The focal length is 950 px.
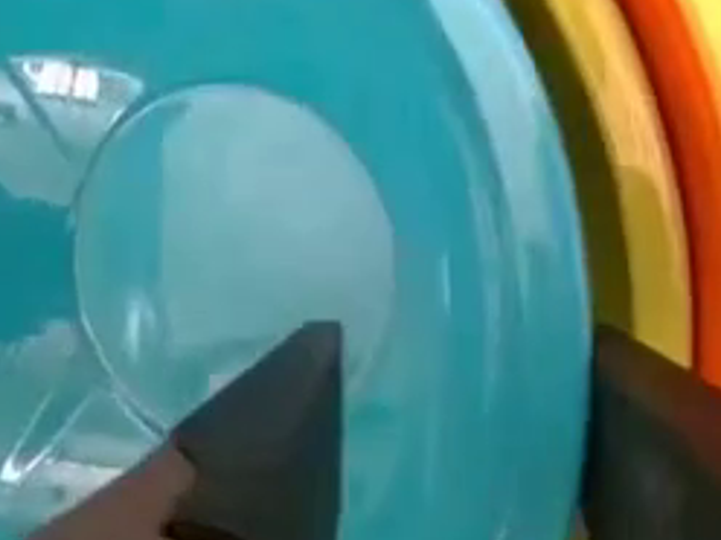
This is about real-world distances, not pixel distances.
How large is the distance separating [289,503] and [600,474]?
0.035m

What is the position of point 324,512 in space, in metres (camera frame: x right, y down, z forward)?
(-0.003, 0.023, 0.090)

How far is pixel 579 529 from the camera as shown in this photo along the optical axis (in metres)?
0.097

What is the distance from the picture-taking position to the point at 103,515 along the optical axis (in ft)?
0.210

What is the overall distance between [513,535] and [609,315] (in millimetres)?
26

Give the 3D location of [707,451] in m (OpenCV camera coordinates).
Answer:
(0.026, 0.014, 0.073)

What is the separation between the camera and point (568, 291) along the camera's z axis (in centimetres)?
9.1

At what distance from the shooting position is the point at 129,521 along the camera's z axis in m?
0.063

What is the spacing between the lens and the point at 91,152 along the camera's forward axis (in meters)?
0.138

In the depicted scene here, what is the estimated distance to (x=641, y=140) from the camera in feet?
0.322

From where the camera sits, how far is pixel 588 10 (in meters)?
0.096

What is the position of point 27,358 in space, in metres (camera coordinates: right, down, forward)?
(-0.050, 0.013, 0.143)

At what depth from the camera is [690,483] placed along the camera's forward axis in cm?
7.3

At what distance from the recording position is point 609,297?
4.04 inches
